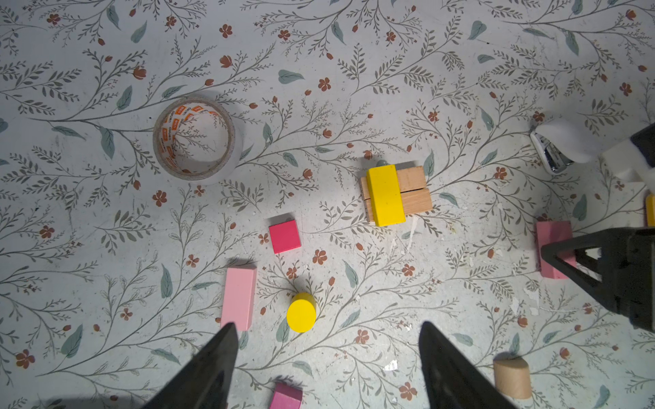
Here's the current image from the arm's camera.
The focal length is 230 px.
1. how much up/down does the arm need to go, in the end effector's frame, to face the tan cylinder near [512, 369] straight on
17.2 cm down
2. Is the gap between the fingertips and the yellow bar near [380, 176] smaller than 8 cm?
no
3. Looking down the gripper's axis, how far ahead of the tips is the magenta cube near [285, 392]?
7.2 cm
4. How far are the tips of the gripper jaws from the yellow cylinder near [301, 313]?
15.0 cm
5. How far apart sideways are the gripper tips and the magenta cube near [285, 392], and in what direction?
4.3 cm left
